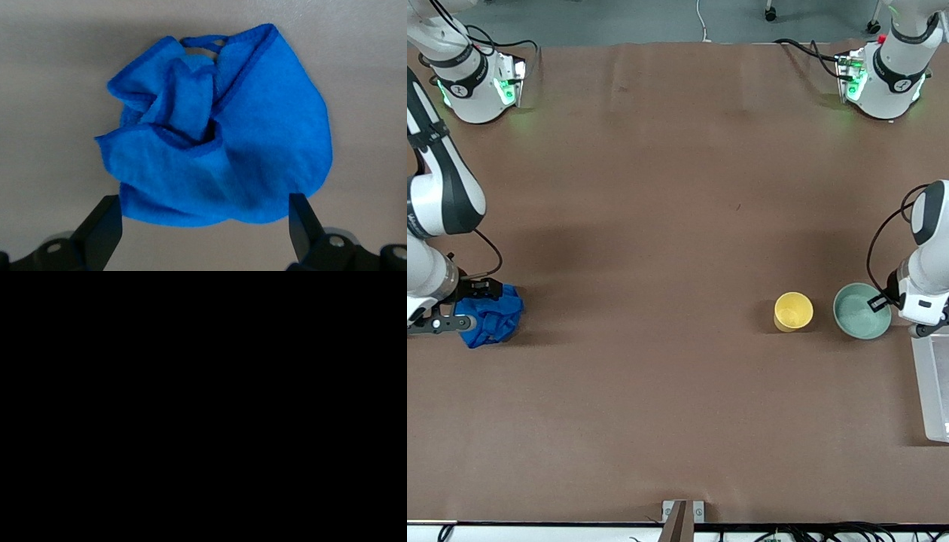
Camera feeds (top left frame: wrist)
Query: Operator question: how far should I jog the arm left/right and up/down to center on the wad at column 219, row 136, in millimetres? Format: JSON Use signs: + is right and up.
Result: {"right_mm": 8, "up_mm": 33}
Query: how far is the wad at column 219, row 136 in front of gripper along the direction its pointing
I need it in millimetres. Format: JSON
Result: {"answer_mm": 11}
